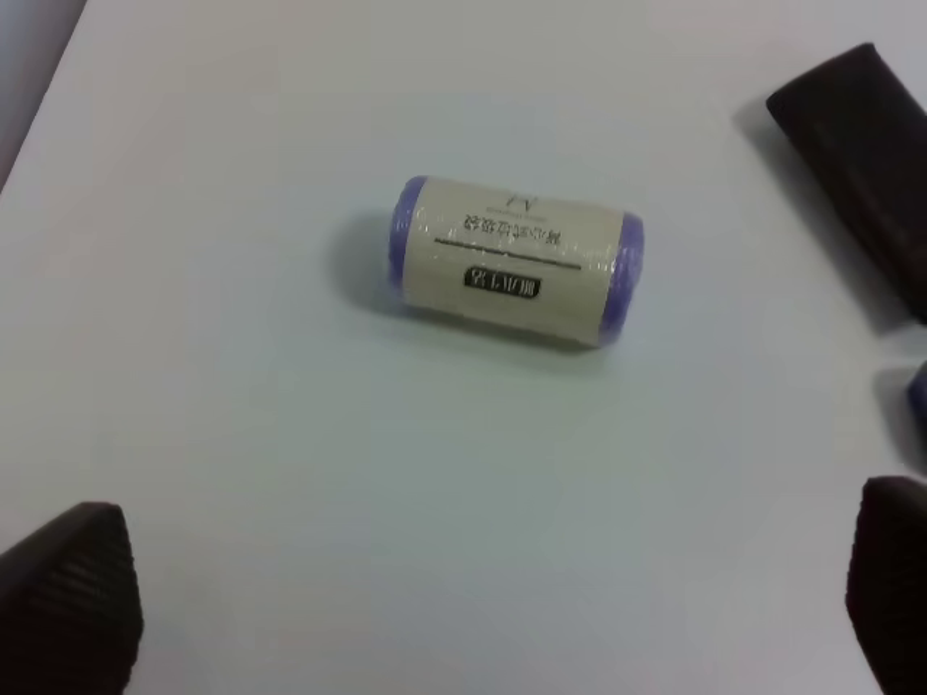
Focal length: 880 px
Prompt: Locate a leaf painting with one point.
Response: I don't see the leaf painting anywhere in the frame.

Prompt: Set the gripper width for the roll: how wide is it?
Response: 6.3 cm

